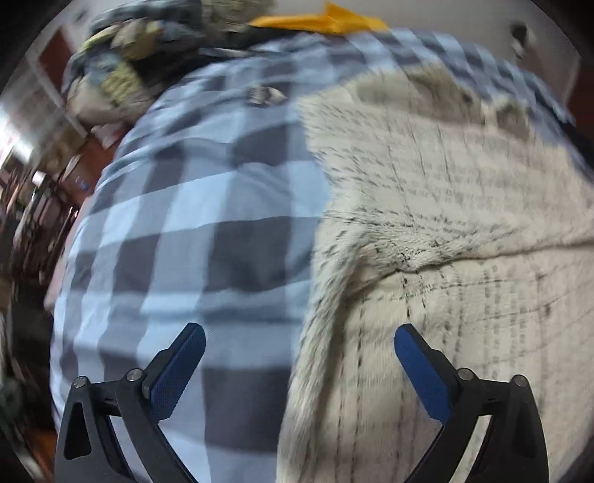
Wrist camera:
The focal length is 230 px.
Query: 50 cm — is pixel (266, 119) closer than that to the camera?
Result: yes
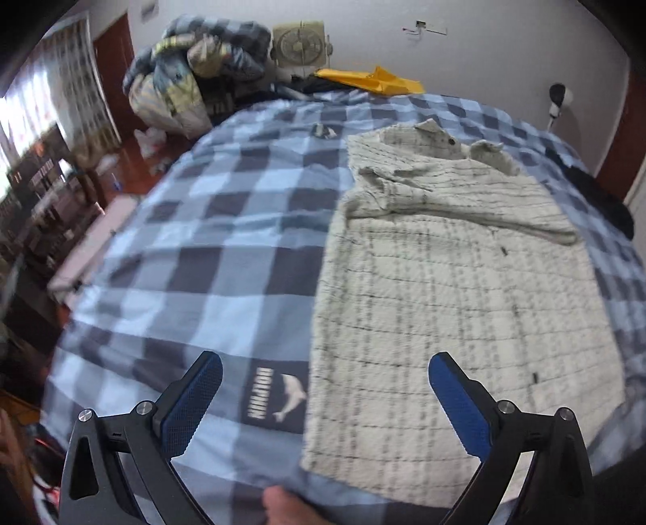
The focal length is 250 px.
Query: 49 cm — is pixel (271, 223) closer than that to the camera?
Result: yes
